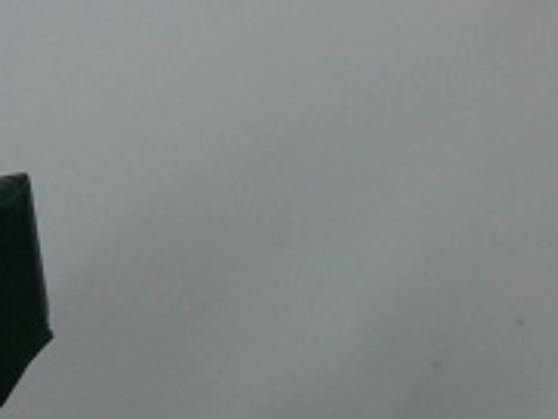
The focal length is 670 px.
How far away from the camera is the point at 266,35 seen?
280 millimetres

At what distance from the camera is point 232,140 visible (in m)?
0.25

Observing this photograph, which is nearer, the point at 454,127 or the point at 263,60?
the point at 454,127

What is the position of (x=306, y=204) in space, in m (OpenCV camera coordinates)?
(0.010, -0.002, 0.227)

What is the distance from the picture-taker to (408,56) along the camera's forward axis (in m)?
0.26

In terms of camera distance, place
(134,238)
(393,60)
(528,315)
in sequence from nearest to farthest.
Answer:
(528,315), (134,238), (393,60)

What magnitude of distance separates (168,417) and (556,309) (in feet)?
0.38

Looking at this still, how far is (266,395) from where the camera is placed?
0.19 m

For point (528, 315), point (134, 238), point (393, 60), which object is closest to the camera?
point (528, 315)

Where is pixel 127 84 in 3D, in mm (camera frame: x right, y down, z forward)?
(-61, -51, 270)

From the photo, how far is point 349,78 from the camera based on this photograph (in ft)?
0.85

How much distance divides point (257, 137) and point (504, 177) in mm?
89

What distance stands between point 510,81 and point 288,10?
101 millimetres

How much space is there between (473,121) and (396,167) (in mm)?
36

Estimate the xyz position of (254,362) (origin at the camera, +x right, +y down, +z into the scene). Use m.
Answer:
(-0.007, 0.043, 0.196)

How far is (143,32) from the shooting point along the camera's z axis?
11.38 inches

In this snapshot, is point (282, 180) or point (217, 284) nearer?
point (217, 284)

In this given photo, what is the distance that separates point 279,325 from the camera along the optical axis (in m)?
0.20

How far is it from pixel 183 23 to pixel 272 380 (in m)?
0.17

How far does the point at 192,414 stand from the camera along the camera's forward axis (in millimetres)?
190

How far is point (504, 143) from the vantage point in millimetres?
233

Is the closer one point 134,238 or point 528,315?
point 528,315

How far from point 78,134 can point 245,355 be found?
4.47 inches
